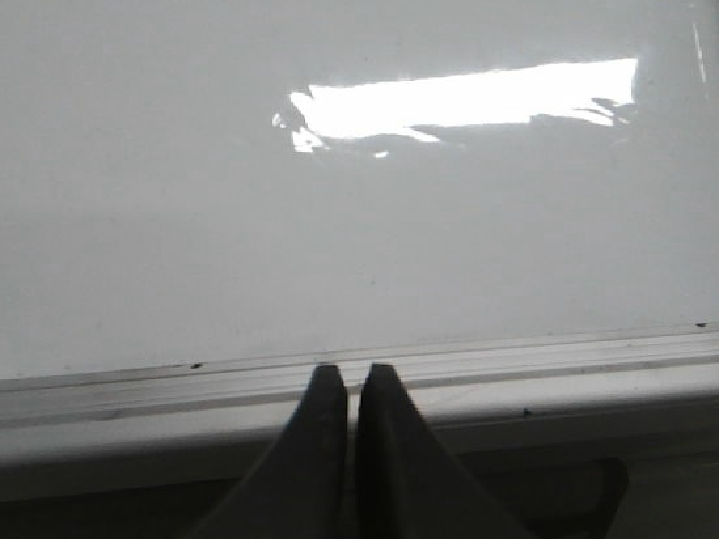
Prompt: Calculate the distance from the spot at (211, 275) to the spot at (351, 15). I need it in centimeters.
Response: 9.2

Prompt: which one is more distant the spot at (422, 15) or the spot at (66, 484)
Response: spot at (422, 15)

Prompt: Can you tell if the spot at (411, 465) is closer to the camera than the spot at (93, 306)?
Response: Yes

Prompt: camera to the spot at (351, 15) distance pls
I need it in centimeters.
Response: 19.8

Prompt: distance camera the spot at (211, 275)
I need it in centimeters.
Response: 17.9

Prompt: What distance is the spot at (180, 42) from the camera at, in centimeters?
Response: 19.1

